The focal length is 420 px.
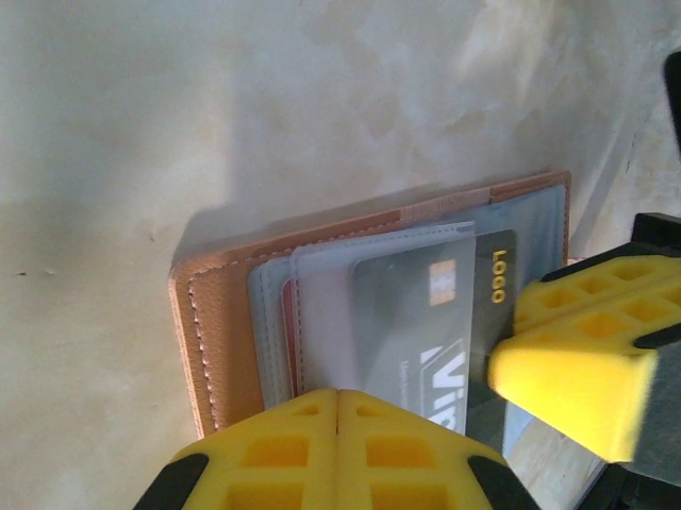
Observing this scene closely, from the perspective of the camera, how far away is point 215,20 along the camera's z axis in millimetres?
73

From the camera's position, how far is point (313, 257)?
0.287ft

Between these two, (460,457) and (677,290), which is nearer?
(460,457)

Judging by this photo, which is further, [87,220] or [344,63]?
[344,63]

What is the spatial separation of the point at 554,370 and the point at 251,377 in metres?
0.08

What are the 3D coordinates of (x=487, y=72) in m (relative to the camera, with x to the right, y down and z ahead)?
(0.047, -0.057, 0.127)

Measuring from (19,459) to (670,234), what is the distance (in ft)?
0.64

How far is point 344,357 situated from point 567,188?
132mm

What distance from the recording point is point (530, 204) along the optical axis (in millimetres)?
140

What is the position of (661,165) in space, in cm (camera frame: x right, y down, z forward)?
(21.0, -6.0, 26.5)

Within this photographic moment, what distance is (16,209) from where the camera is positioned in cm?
6.0

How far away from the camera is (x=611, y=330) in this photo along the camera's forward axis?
11.3cm

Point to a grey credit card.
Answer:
(426, 319)

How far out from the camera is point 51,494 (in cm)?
7.0

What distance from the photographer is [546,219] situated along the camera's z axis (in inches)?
5.90

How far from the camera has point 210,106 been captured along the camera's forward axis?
0.07 meters

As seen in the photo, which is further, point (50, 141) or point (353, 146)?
point (353, 146)

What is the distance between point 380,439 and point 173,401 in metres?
0.04
